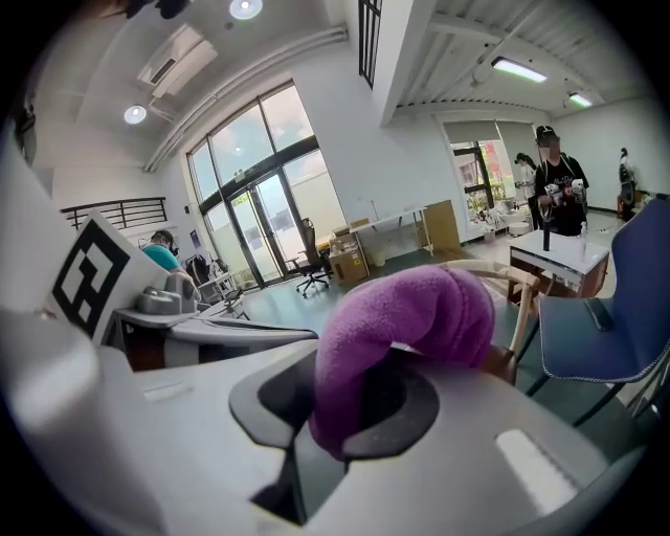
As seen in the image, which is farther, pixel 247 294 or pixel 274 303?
pixel 247 294

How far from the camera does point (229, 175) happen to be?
3.018m

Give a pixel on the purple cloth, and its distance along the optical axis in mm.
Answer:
[410,315], 64 mm

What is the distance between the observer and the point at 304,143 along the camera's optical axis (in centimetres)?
271.1

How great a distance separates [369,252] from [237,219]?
3.171 m

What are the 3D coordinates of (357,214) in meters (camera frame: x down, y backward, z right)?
(-0.923, -2.786, 0.351)

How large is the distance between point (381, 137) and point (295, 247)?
2.765 metres

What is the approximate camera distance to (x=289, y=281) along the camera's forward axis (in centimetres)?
350.6

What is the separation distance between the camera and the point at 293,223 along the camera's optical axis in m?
3.246

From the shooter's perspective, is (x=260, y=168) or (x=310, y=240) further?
(x=260, y=168)

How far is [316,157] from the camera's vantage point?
9.184 feet

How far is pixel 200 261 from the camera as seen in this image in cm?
325.1

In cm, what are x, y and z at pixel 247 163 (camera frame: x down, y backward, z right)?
(-226.8, -291.2, -203.2)

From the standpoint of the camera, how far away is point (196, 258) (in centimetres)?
321.3

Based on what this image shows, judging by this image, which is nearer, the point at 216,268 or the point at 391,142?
the point at 391,142

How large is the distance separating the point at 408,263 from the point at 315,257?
1478 millimetres

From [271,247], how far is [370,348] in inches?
145.63

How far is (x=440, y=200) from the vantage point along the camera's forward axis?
2.539 metres
